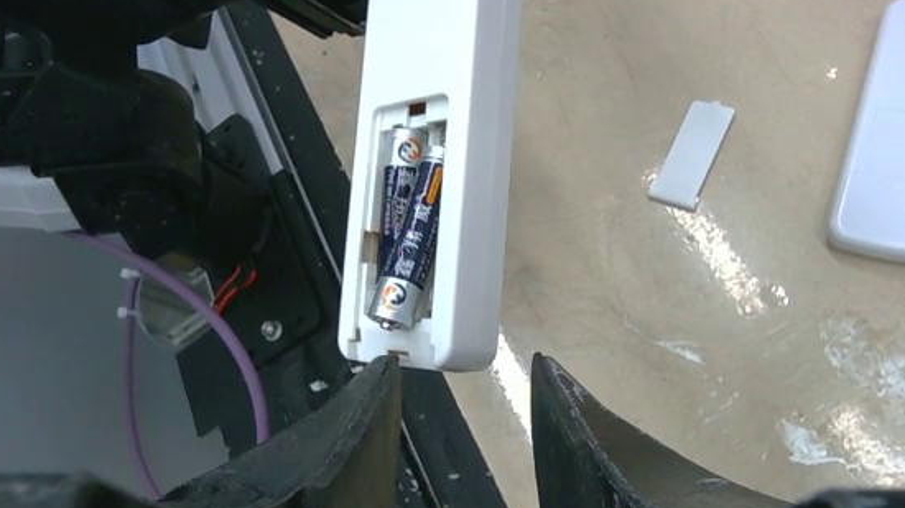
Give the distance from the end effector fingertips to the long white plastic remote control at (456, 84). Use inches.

2.5 inches

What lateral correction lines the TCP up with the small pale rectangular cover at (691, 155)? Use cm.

right 12.2 centimeters

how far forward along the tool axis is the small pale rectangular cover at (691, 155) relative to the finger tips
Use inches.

7.9 inches

